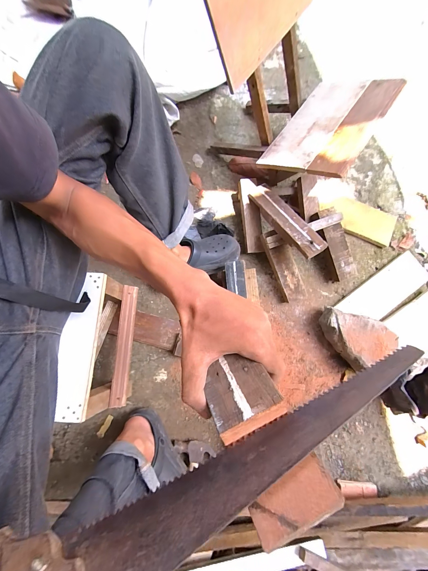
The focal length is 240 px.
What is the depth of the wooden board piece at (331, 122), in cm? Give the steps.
Edge pixels: (258, 167), (406, 81)
Real size ≈ 44.2 cm
Size in the image = √((406 − 258)² + (167 − 81)²) = 171 px
Depth = focal length × real size ÷ size in the image = 240 × 44.2 ÷ 171 = 62.0 cm
